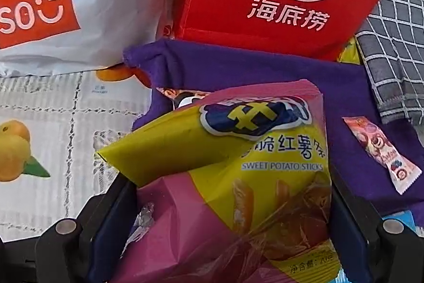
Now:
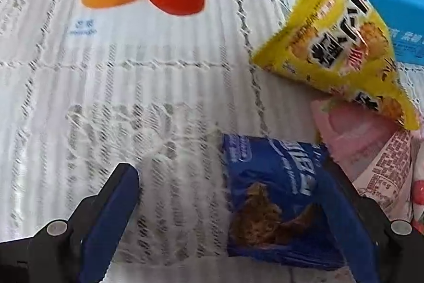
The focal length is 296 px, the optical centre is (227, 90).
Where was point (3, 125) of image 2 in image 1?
out of view
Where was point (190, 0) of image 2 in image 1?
out of view
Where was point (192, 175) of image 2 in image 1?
out of view
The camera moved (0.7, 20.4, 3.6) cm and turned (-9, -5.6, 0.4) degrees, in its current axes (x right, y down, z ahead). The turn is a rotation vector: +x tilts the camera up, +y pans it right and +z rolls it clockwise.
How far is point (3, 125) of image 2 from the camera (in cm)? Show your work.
In image 1: out of view, so can't triangulate
Estimated depth ~ 11.8 cm
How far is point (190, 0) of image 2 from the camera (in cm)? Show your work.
In image 1: out of view, so can't triangulate
Estimated depth ~ 18.1 cm
